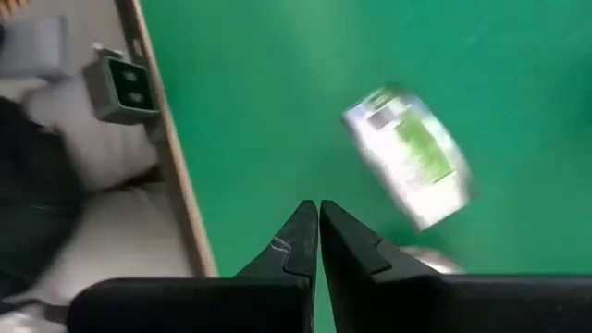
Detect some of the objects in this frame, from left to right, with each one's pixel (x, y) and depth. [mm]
grey power outlet box: [120, 92], 228 mm
white green carton: [419, 163], 140 mm

